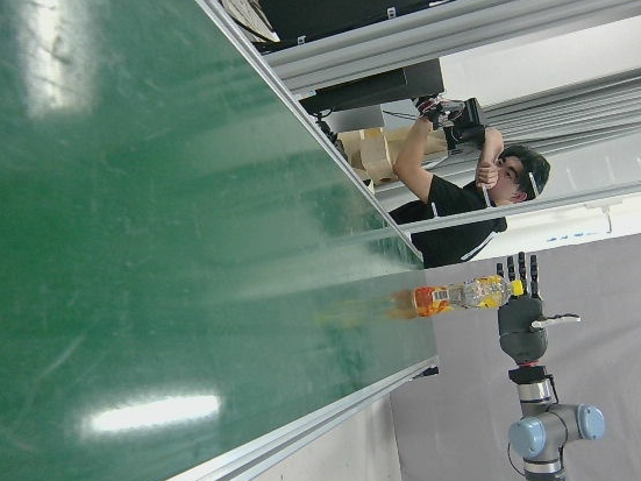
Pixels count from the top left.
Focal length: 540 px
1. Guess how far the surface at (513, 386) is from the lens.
Roughly 1.599m.
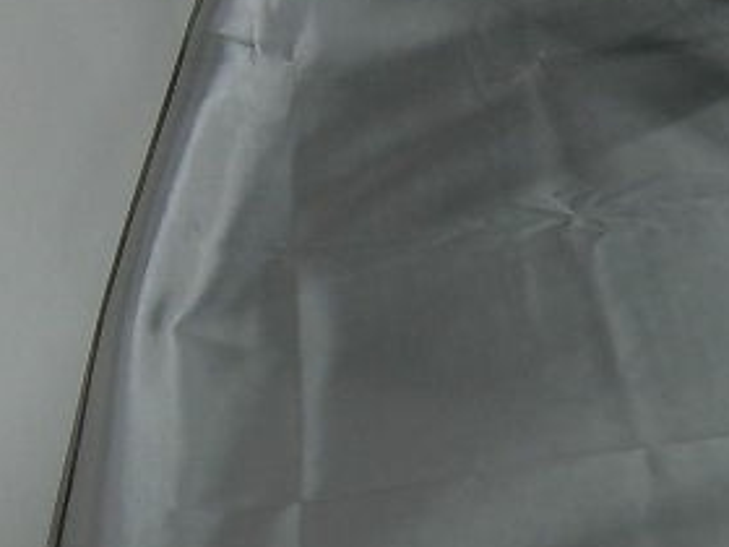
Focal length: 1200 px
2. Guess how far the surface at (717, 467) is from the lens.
Roughly 0.611m.
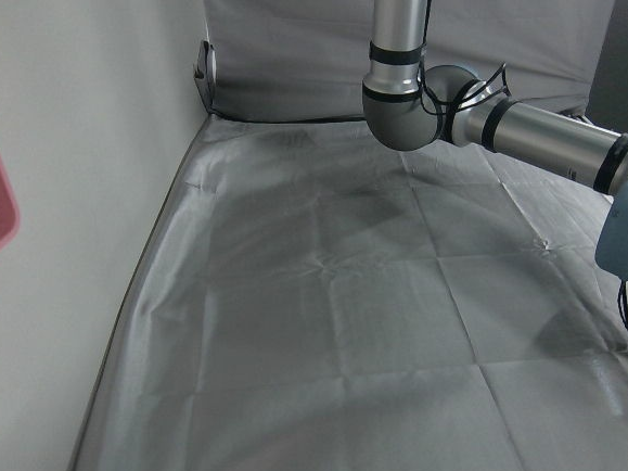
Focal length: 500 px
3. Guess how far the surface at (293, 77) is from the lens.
Roughly 1.230m.
